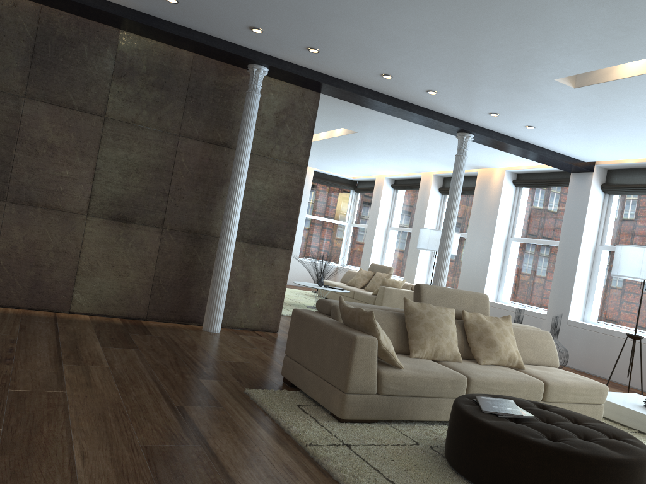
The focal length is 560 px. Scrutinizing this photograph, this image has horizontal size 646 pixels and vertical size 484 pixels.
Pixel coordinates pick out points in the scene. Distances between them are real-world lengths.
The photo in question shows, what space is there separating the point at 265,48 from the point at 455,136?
3.43 metres

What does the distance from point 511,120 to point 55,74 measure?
16.5 feet

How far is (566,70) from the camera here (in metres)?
4.90

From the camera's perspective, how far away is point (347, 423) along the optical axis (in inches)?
141

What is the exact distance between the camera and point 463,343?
4.66m

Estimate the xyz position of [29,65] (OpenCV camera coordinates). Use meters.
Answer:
(-2.77, -1.67, 5.29)

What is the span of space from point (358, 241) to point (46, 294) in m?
9.81

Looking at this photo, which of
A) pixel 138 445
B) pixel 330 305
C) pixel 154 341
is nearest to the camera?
pixel 138 445

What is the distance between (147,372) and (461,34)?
3.58 metres

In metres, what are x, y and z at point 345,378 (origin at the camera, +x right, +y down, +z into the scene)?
(0.14, 0.87, 3.56)

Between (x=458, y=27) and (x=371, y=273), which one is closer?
(x=458, y=27)

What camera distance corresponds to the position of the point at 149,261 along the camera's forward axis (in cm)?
592

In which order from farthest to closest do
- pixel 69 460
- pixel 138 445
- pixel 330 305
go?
pixel 330 305 → pixel 138 445 → pixel 69 460

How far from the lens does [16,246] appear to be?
17.6 feet

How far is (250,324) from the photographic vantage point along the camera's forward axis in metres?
6.48

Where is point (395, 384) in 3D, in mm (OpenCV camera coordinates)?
(477, 939, 3695)

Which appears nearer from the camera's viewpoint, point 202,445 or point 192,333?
point 202,445

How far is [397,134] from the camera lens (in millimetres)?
8558

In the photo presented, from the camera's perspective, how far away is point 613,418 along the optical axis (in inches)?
195

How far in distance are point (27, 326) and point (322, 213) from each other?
1042 centimetres

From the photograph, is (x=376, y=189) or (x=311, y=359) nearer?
(x=311, y=359)

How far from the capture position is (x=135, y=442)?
274 centimetres

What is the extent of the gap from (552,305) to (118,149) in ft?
21.5
